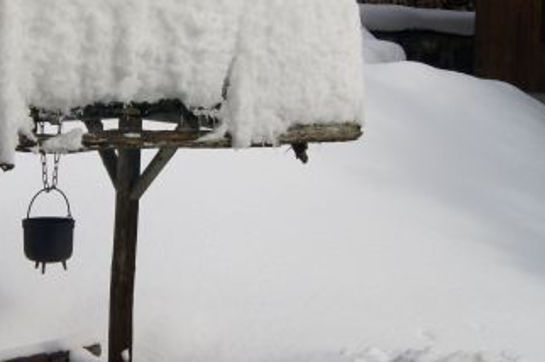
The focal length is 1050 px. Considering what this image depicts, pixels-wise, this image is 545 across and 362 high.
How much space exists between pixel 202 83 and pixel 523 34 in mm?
10386

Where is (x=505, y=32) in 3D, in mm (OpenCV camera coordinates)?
(3106, -2003, 14616)

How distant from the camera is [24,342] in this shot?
738 centimetres

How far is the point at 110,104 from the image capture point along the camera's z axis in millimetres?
4620

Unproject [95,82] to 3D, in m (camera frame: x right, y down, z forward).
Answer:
(-0.77, -0.43, 4.52)

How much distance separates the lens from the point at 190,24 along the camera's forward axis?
4.72 meters

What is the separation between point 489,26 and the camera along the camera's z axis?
48.6ft

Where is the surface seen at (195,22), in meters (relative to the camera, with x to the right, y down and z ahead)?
(-0.35, -0.71, 4.73)

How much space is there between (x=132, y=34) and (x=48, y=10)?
407 millimetres

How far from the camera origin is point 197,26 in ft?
15.5

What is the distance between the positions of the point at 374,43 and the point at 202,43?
11.0 m

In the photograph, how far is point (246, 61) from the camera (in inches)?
193

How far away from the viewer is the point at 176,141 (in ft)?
16.1

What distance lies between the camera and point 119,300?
644 centimetres

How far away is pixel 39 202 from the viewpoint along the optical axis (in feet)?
29.9
